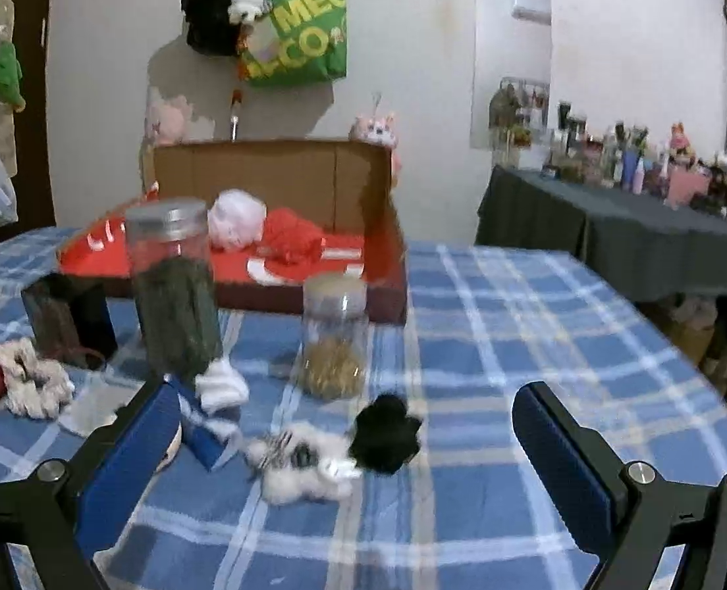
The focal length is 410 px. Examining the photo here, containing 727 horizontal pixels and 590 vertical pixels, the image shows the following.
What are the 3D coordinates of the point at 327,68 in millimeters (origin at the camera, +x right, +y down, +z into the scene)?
(-102, -676, 1079)

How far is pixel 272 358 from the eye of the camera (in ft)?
1.012

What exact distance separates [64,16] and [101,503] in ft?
6.471

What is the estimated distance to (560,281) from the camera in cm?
46.6

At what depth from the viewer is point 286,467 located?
7.83 inches

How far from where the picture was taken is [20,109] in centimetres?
101.6

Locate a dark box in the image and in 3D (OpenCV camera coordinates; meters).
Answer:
(69, 319), at (-0.214, 0.022, 0.241)

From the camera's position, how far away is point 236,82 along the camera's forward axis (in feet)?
4.045

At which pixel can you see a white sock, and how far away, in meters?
(222, 385), 0.221 meters

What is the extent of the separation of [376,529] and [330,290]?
14.3 cm

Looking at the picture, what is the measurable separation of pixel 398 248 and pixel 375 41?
1.137m

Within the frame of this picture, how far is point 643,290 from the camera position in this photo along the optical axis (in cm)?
79.2

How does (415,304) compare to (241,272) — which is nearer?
(415,304)

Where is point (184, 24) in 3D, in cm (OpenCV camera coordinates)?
(-64.6, -97.7, 112.9)

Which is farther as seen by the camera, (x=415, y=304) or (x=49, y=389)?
(x=415, y=304)

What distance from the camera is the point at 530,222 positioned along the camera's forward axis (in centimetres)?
103.0

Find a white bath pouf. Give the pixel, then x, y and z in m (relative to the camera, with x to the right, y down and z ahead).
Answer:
(236, 218), at (-0.162, -0.097, 0.492)

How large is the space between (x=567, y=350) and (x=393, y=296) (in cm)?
16.6

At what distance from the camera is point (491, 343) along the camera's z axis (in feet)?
1.123

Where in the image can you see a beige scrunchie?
(35, 375)

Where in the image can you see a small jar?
(334,336)

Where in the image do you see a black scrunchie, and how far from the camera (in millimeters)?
(387,431), 213 millimeters

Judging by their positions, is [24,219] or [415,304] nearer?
[415,304]
